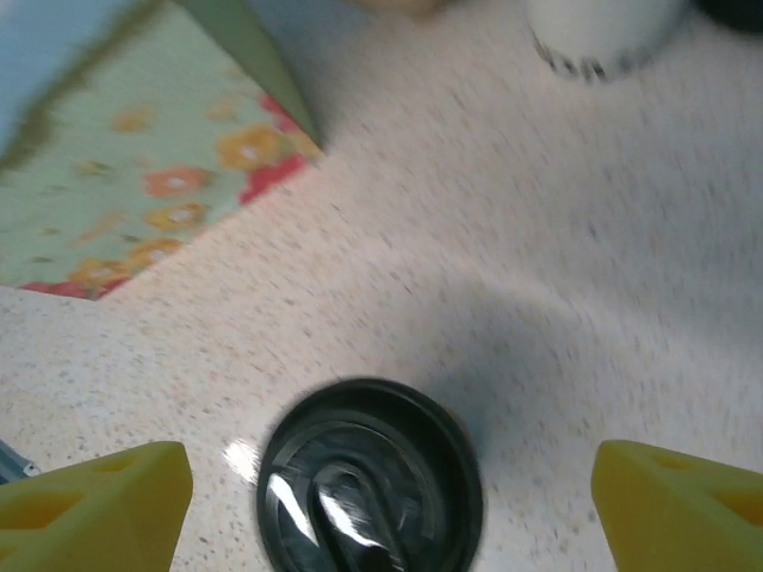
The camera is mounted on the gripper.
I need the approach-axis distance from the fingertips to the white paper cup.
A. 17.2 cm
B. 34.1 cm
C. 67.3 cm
A
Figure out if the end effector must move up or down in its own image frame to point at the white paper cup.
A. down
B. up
B
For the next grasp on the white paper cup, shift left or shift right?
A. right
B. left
A
